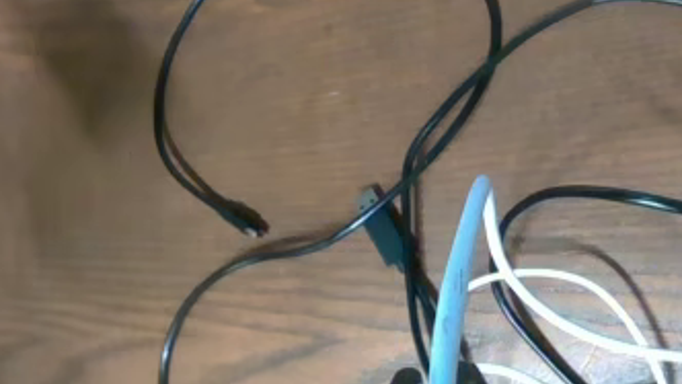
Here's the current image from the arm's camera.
Work out how far the spot at pixel (631, 261) is from the camera's viewpoint. Answer: The spot at pixel (631, 261) sits about 27.2 cm away.
Give the depth of the spot at pixel (522, 292) relative to the camera. Answer: The depth is 29.3 cm.
Work out how far the spot at pixel (296, 128) is from the camera's viewpoint. Answer: I'd estimate 36.4 cm.
For this image, determine the depth of the spot at pixel (54, 177). Answer: 45.7 cm.
